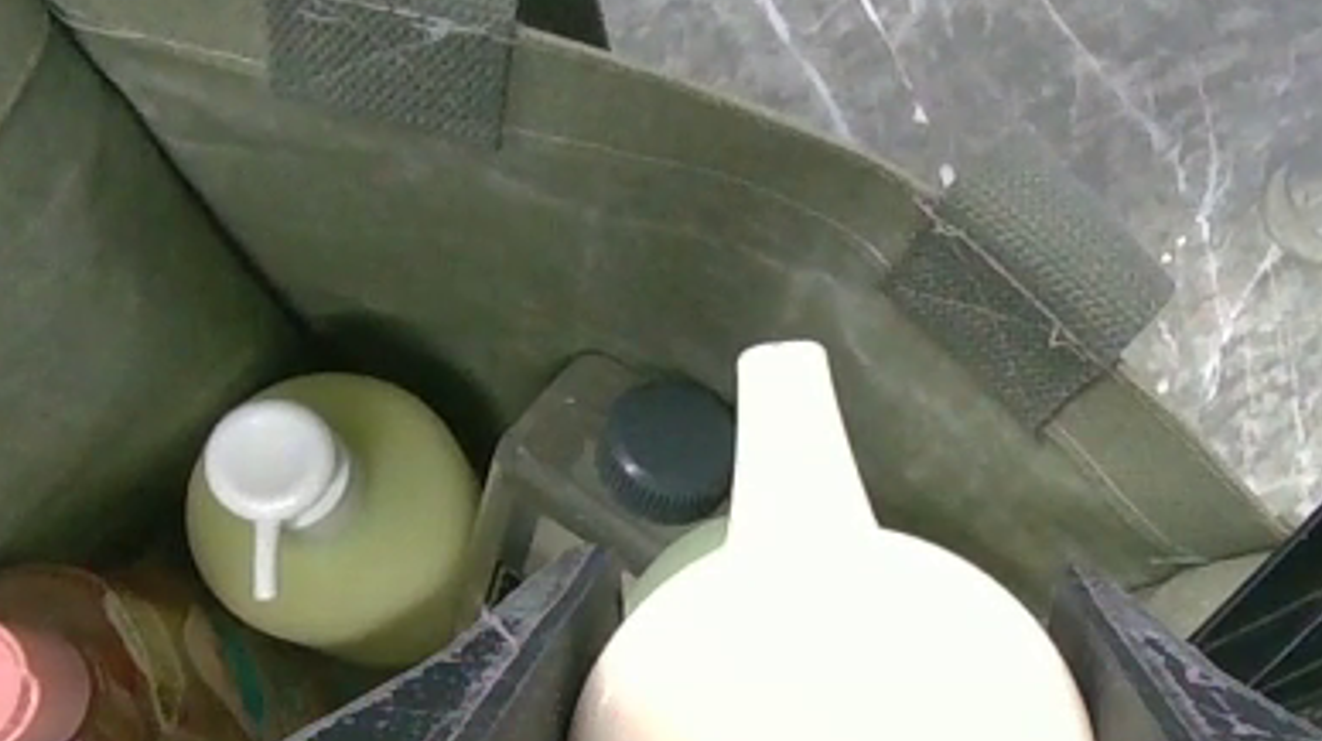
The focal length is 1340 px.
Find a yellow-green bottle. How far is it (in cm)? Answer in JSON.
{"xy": [329, 486], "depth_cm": 32.8}
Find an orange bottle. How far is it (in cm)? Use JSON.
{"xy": [73, 698], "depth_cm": 28.7}
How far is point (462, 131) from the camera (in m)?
0.24
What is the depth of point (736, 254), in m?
0.25
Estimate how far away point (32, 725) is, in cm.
27.2
